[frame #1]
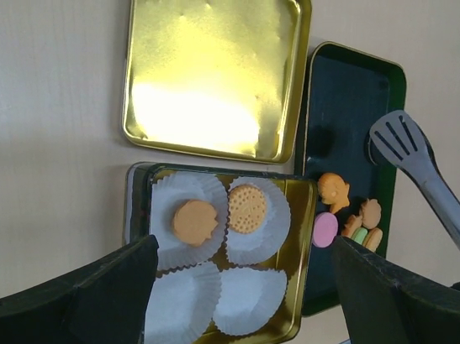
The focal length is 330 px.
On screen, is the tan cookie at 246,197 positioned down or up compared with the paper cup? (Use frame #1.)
up
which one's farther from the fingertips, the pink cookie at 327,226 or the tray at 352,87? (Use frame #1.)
tray
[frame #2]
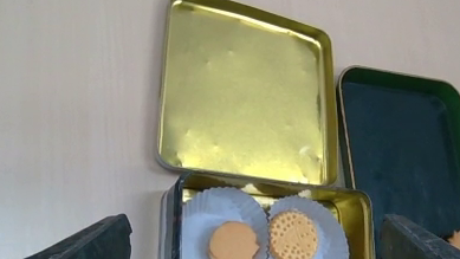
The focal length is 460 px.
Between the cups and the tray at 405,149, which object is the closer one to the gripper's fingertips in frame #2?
cups
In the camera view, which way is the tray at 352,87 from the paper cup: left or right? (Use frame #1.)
right
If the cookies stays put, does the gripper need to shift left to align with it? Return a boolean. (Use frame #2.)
false
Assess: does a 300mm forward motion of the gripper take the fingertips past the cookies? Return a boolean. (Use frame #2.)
true
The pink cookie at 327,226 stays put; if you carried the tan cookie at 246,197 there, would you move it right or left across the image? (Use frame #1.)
right
